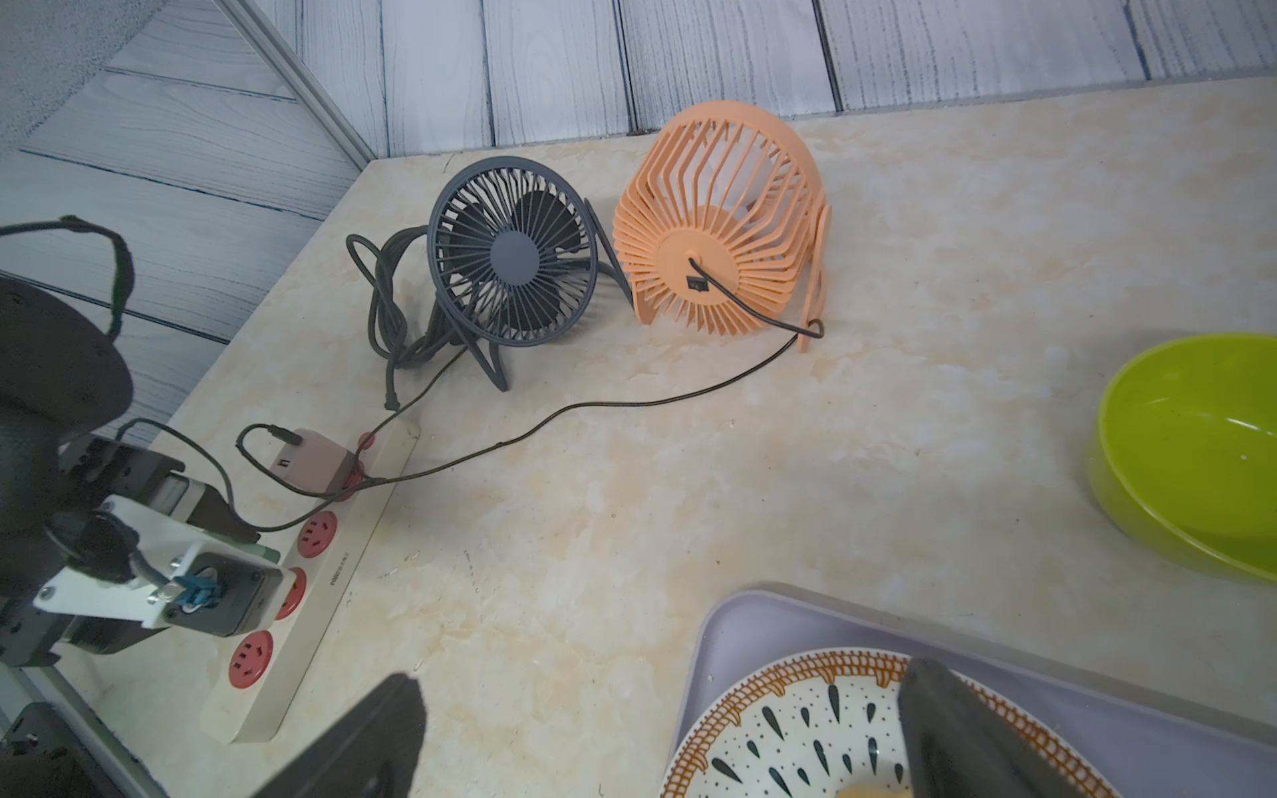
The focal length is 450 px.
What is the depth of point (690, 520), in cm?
30.1
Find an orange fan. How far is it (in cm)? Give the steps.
Position in the image: (725, 195)
Edges: (616, 213), (827, 221)
Size in pixels = sqrt((827 - 616)^2 + (221 - 213)^2) = 211 px
Actual size: about 14.3 cm
Distance = focal length * actual size / size in pixels = 450 * 14.3 / 211 = 30.5 cm
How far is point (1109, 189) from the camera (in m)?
0.31
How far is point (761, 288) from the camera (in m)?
0.30
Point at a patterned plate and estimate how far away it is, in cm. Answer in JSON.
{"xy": [800, 733], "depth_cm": 21.7}
